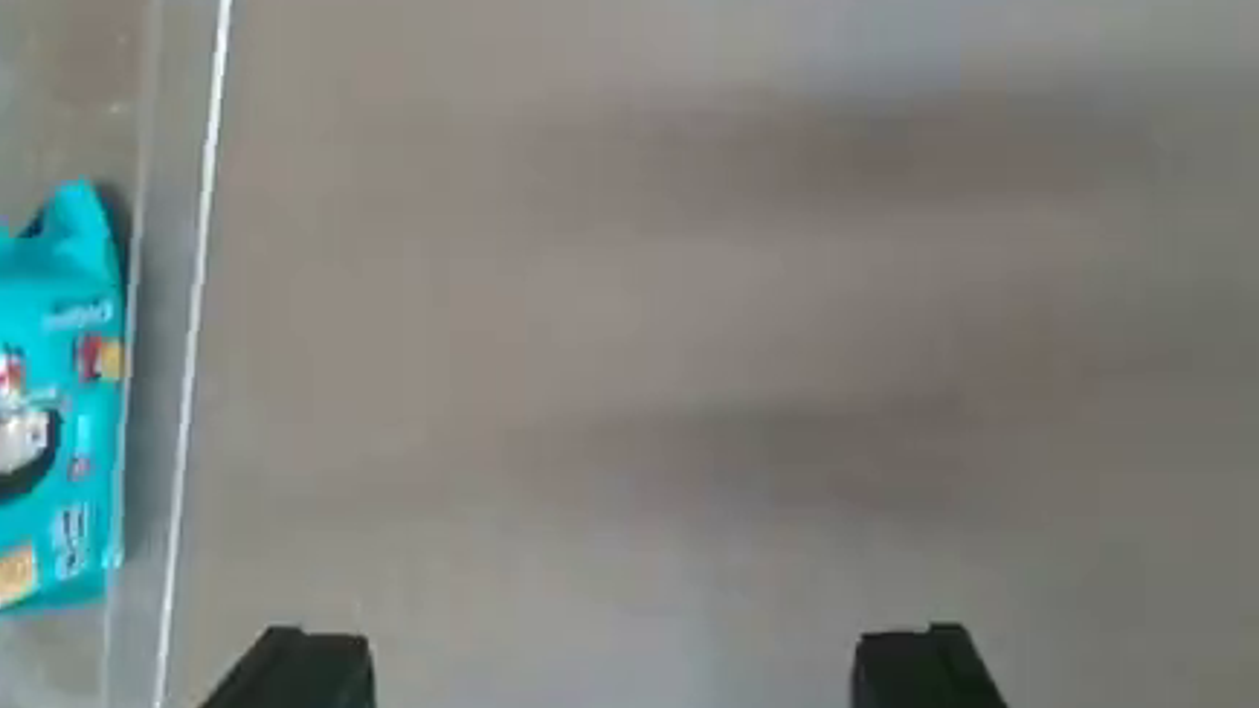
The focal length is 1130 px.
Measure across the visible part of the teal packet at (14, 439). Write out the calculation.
Real span ≈ 10.7 cm
Opposite edges: (11, 237), (18, 611)
Span in the image = √((18 - 11)² + (611 - 237)²) = 374 px
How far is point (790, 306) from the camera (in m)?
0.290
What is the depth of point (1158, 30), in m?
0.257
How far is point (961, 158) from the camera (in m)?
0.273
